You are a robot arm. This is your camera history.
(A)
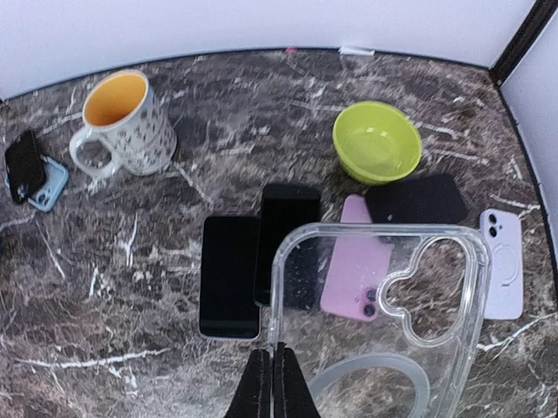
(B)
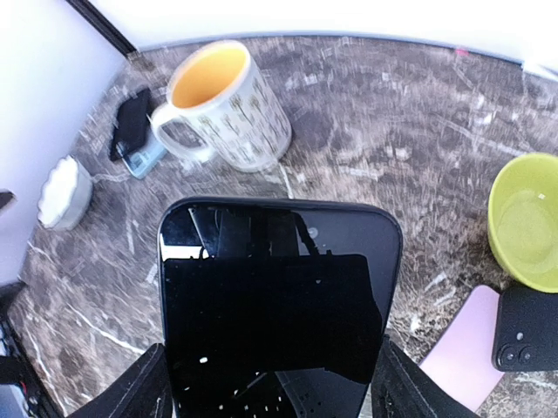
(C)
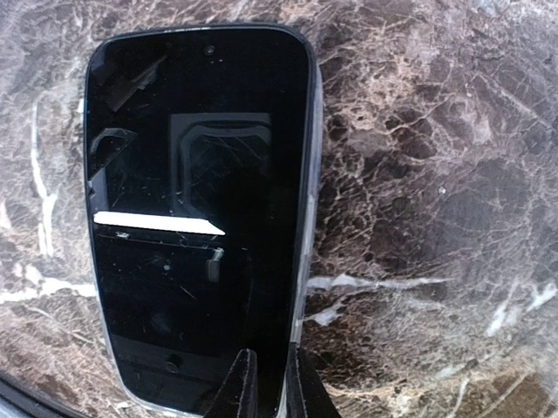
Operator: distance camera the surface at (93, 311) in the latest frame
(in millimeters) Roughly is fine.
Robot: 113 mm
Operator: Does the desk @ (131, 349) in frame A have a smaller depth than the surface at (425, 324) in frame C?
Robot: Nope
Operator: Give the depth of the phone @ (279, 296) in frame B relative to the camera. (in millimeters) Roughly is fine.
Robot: 88 mm
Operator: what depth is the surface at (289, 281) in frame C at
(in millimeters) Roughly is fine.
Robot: 90 mm
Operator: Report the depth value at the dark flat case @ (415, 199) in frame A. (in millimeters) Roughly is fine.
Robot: 356 mm
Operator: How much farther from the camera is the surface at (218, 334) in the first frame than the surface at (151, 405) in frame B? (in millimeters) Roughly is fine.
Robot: 236 mm
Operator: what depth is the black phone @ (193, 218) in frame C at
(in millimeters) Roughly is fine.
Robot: 89 mm
